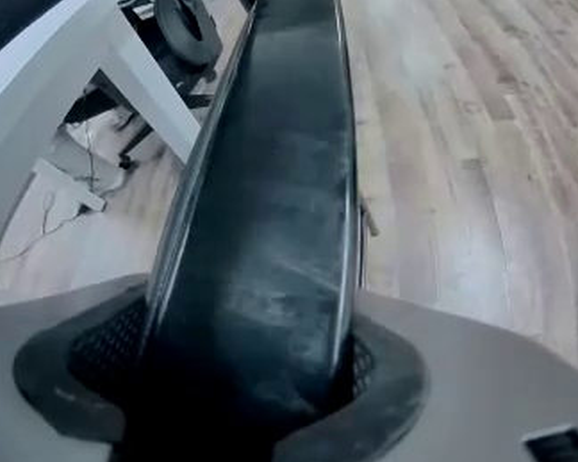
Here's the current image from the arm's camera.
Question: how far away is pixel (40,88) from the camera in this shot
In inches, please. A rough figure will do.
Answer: 5 inches

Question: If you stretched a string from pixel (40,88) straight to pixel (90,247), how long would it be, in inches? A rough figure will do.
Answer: 45 inches

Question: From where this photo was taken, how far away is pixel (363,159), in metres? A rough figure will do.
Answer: 0.88 metres

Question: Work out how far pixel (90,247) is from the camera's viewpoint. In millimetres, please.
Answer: 1022 millimetres

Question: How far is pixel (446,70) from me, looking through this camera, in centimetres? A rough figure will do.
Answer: 92 centimetres

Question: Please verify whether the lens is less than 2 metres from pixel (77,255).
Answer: yes

